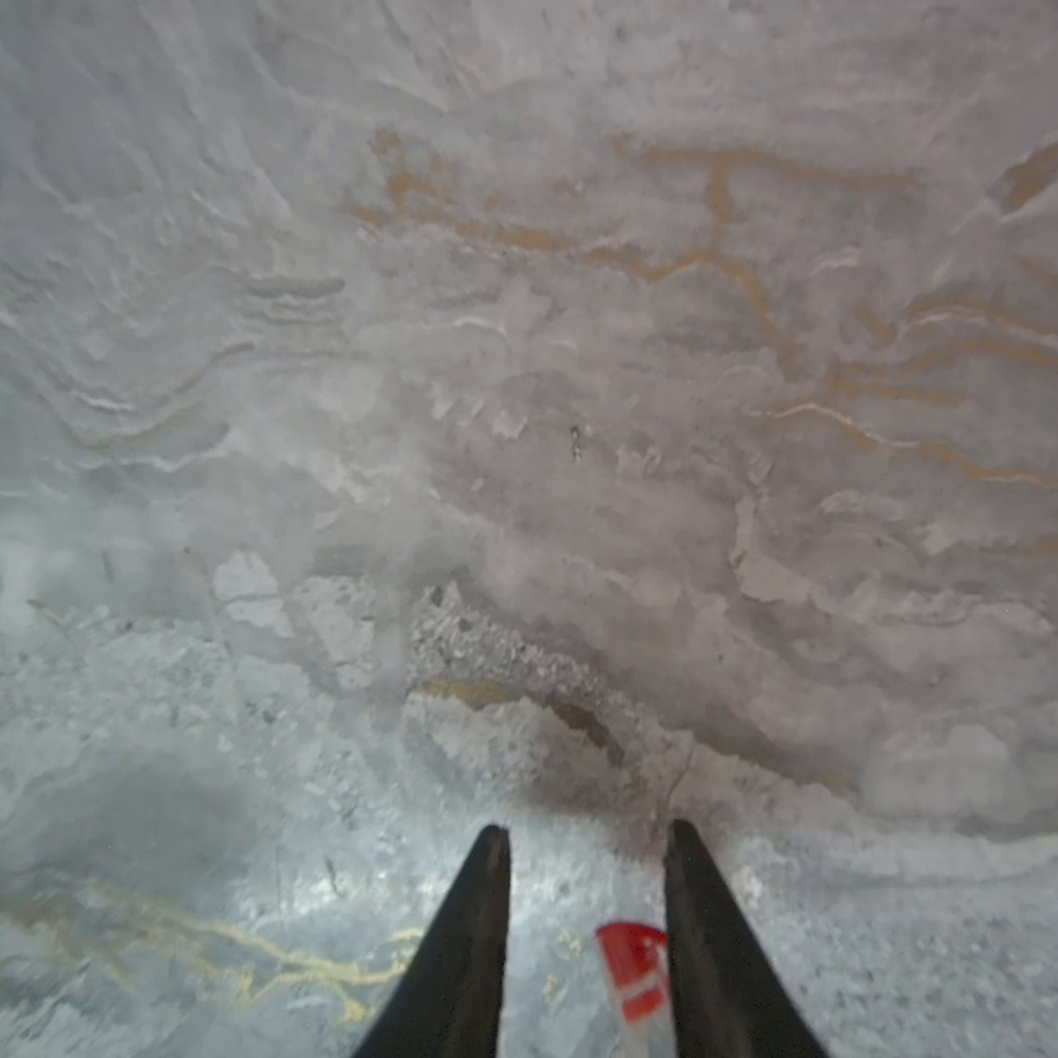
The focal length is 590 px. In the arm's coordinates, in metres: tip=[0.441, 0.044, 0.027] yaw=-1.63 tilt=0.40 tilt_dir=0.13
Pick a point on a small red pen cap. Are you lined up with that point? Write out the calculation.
Small red pen cap: at (633, 971)
Going straight down, the gripper lands at: (600, 827)
Offset right in the picture ~ 0.006 m
Offset up in the picture ~ -0.026 m
Picture right, in the arm's axes = (cos(yaw), sin(yaw)) = (cos(-1.63), sin(-1.63)) = (-0.059, -0.998)
Picture up, in the arm's axes = (-sin(yaw), cos(yaw)) = (0.998, -0.059)
Move = offset right * picture right + offset up * picture up = 0.006 * (-0.059, -0.998) + (-0.026) * (0.998, -0.059) = (-0.026, -0.004) m
New position = tip + move = (0.441, 0.044) + (-0.026, -0.004) = (0.415, 0.040) m
Distance to move = sqrt((-0.026)**2 + (-0.004)**2) = 0.026 m
Lined up (within 0.02 m)? 0.026 >= 0.02, so no
